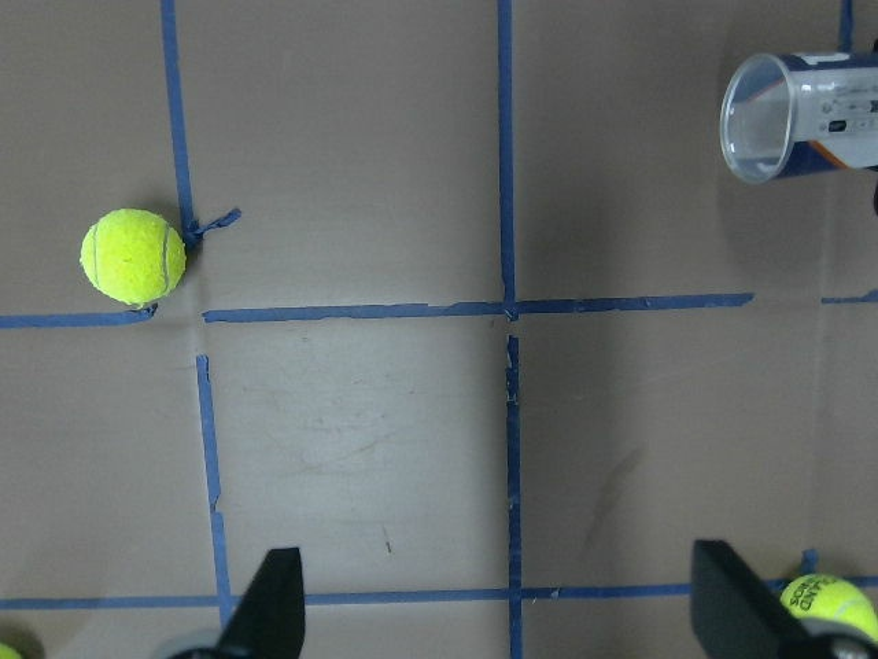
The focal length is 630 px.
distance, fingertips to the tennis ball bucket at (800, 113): 12.8 inches
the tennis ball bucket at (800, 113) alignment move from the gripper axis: right: 7.5 inches / up: 6.3 inches
